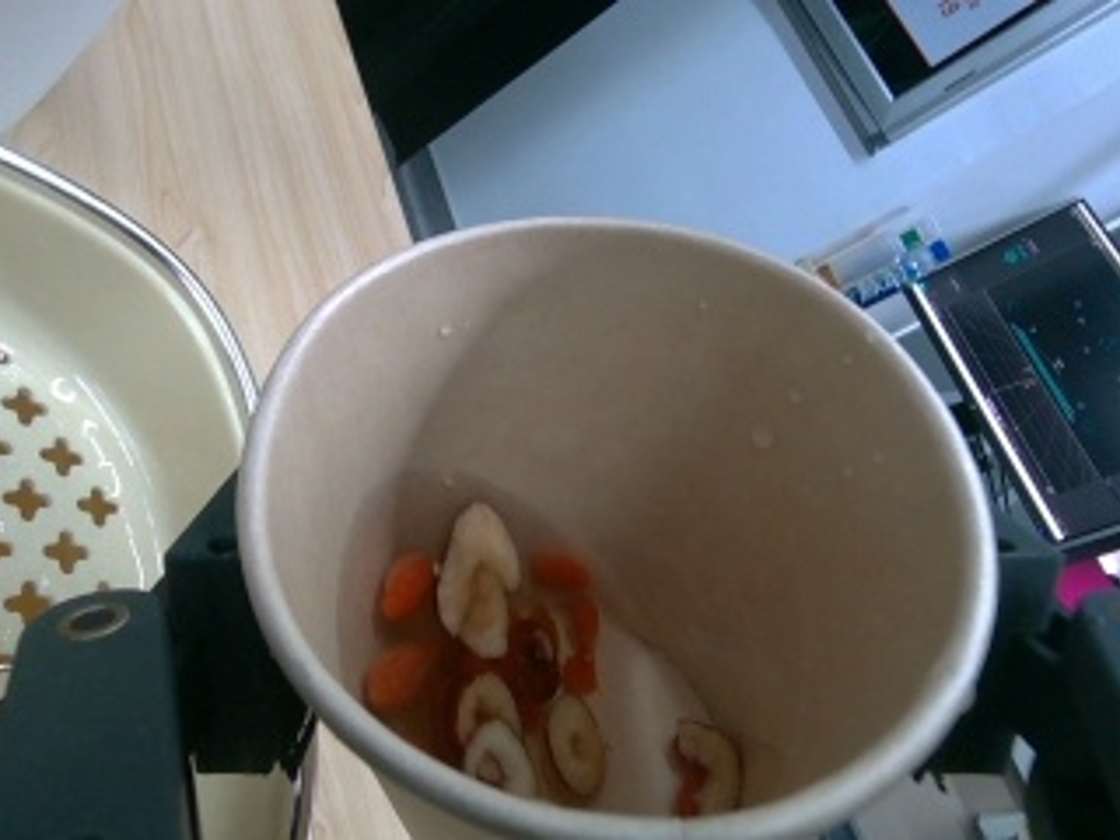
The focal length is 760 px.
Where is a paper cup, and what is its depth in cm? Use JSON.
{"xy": [600, 376], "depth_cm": 10.9}
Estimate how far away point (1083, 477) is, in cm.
147.4
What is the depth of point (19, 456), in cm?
13.3
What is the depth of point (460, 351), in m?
0.10
